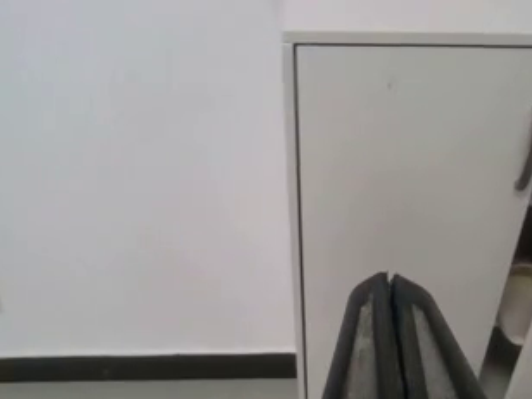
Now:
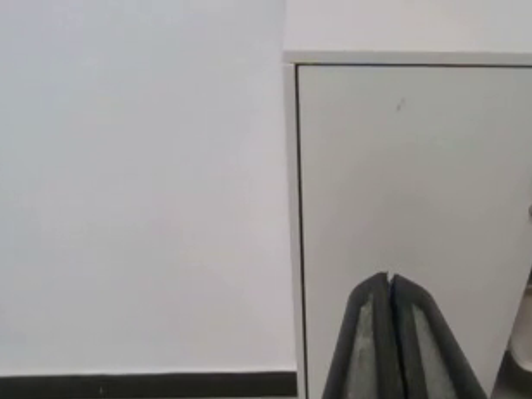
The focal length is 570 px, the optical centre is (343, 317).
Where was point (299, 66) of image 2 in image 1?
[297, 46]
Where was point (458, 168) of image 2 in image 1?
[446, 144]
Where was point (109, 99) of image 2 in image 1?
[117, 85]
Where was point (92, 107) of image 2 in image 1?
[100, 93]
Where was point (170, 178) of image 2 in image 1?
[174, 162]
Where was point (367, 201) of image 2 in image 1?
[361, 175]
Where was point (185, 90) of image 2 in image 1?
[189, 76]
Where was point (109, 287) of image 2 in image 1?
[115, 269]
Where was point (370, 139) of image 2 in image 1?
[363, 115]
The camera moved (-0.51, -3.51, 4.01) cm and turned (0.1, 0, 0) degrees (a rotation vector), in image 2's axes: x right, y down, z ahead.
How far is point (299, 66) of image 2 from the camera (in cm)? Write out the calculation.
In image 1: (297, 46)
Lens distortion: small
With the camera's turn undone = (297, 46) rotated by (-0.1, 0, 0) degrees = (297, 47)
Shift in y = 47 - 66 = -19 px
Pixels from centre = 47 - 317 = -270 px
Depth = (focal length * move down - pixels from centre * move ahead) / shift = (570 * (-3.51) - (-270) * 4.01) / (-19) = (-2000.7 - (-1082.7)) / (-19) = -918 / (-19) = 48.3 cm
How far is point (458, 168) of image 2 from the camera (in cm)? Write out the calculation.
In image 1: (446, 144)
Lens distortion: small
With the camera's turn undone = (446, 144) rotated by (-0.1, 0, 0) degrees = (446, 145)
Shift in y = 145 - 168 = -23 px
Pixels from centre = 145 - 317 = -172 px
Depth = (focal length * move down - pixels from centre * move ahead) / shift = (570 * (-3.51) - (-172) * 4.01) / (-23) = (-2000.7 - (-689.72)) / (-23) = -1310.98 / (-23) = 57.0 cm
